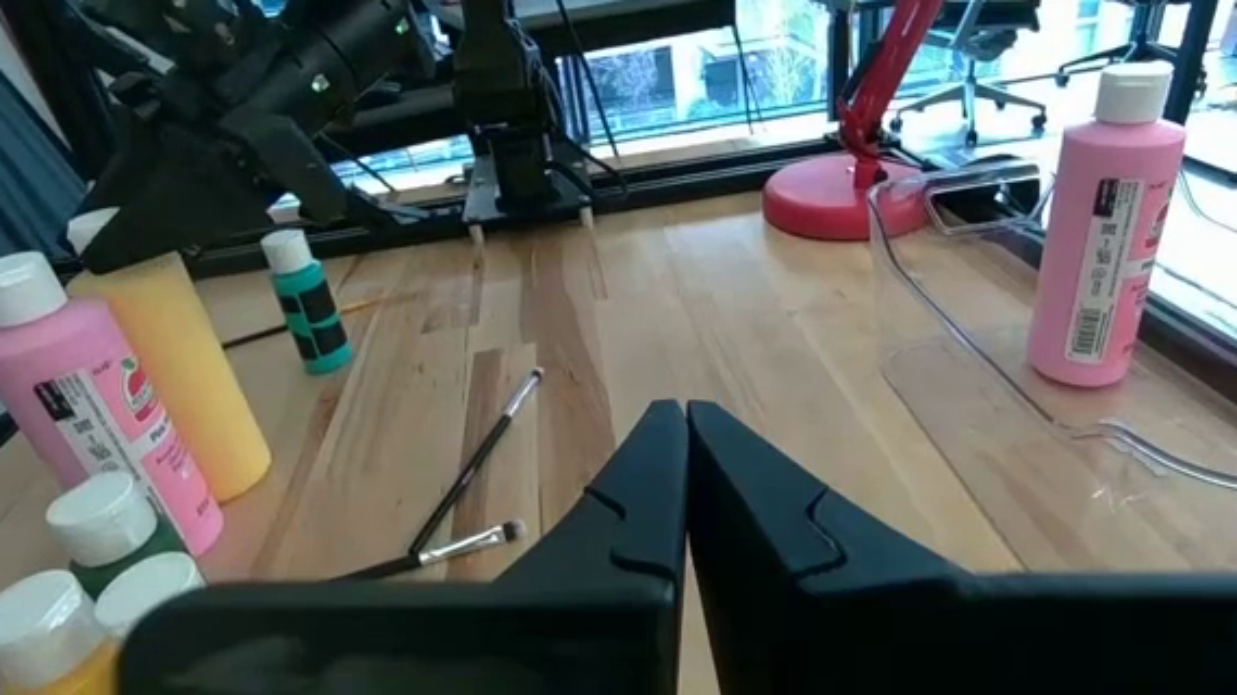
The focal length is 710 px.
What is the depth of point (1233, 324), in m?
0.392
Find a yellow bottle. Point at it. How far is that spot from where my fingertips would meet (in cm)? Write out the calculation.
Where the fingertips would meet: at (693, 425), depth ≈ 10.9 cm
Yellow bottle: at (150, 294), depth ≈ 33.4 cm
Ahead = object depth − fingertip depth = 33.4 − 10.9 = 22.5 cm
Right of the fingertips ≈ -23.8 cm
Down from the fingertips ≈ -2.4 cm
Straight-line distance = √(ahead² + right² + down²) = √(22.5² + (-23.8)² + (-2.4)²) = 32.8 cm
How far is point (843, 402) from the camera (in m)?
0.400
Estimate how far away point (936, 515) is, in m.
0.320
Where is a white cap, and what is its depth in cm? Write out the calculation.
Location: (11, 283)
Edge pixels: (2, 258), (27, 320)
Apparent size = √((27 − 2)² + (320 − 258)²) = 67 px
True size ≈ 2.7 cm
Distance = focal length × true size / apparent size = 710 × 2.7 / 67 = 28.6 cm
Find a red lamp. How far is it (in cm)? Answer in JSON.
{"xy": [817, 187], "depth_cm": 61.6}
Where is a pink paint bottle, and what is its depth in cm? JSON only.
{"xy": [1120, 150], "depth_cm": 32.2}
